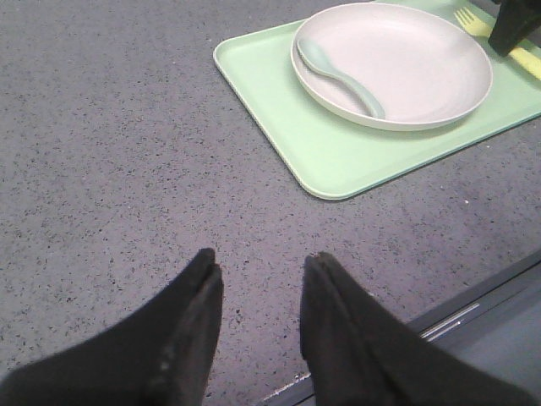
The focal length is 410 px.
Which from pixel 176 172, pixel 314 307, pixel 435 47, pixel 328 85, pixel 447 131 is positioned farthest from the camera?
pixel 435 47

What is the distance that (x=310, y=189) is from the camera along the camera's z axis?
377 millimetres

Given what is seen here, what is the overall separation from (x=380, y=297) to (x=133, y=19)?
0.471 m

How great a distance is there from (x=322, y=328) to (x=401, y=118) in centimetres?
37.7

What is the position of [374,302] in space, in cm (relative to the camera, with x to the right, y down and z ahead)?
(2.3, 2.6, 9.2)

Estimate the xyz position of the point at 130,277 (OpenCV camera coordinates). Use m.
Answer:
(-0.111, 0.073, 0.328)

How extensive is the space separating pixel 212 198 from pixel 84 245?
0.370 feet

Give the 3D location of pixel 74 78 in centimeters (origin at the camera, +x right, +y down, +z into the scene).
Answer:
(-22.5, -12.1, 47.8)

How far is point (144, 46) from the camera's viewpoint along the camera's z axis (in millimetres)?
520

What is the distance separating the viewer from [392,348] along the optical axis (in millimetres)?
74

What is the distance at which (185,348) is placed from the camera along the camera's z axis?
77 millimetres

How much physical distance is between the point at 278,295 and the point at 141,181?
168 mm

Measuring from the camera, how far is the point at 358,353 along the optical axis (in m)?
0.078

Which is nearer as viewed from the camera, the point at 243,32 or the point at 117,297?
the point at 117,297

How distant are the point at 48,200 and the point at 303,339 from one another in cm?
32.6

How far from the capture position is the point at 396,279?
333 mm

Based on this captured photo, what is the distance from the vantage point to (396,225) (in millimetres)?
365

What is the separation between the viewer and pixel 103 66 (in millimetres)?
493

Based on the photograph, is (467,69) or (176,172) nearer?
(176,172)

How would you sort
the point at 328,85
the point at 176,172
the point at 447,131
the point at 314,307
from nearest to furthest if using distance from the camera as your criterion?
the point at 314,307 → the point at 176,172 → the point at 447,131 → the point at 328,85

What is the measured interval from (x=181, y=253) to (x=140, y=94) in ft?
0.692

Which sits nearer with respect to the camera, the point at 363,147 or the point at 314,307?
the point at 314,307

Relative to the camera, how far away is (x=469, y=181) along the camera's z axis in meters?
0.397
